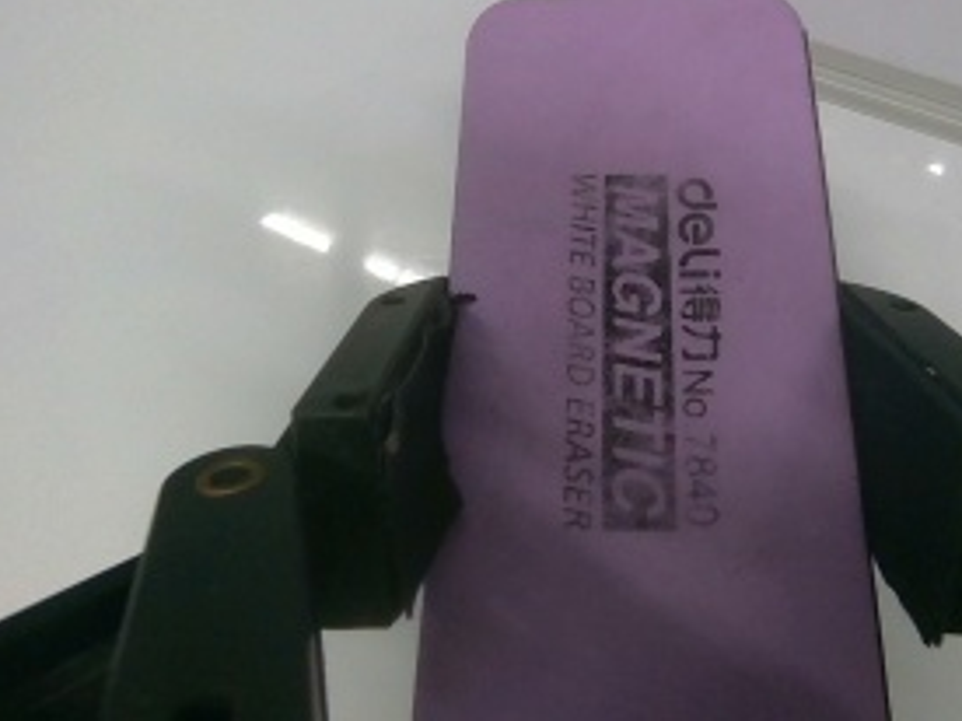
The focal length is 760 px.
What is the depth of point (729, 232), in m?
0.088
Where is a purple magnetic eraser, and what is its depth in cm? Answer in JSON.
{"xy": [648, 589], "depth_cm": 7.7}
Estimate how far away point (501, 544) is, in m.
0.081
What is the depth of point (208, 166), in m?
0.188
